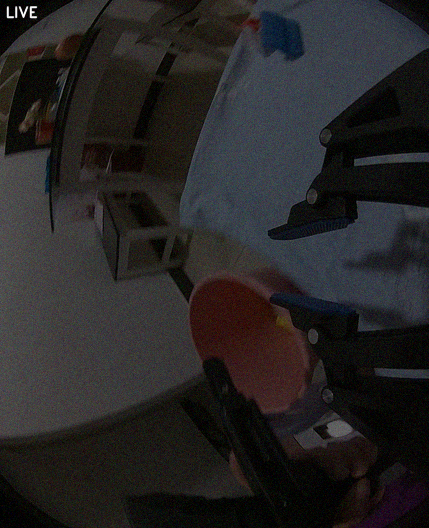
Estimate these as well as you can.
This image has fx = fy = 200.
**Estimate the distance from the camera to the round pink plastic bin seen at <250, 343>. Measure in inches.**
15.2 in

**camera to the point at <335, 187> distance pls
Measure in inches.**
2.5 in

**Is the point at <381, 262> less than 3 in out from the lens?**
no

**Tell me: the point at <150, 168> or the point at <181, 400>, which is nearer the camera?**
the point at <150, 168>

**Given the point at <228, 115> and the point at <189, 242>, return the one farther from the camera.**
the point at <189, 242>

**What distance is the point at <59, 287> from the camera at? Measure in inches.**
32.2 in

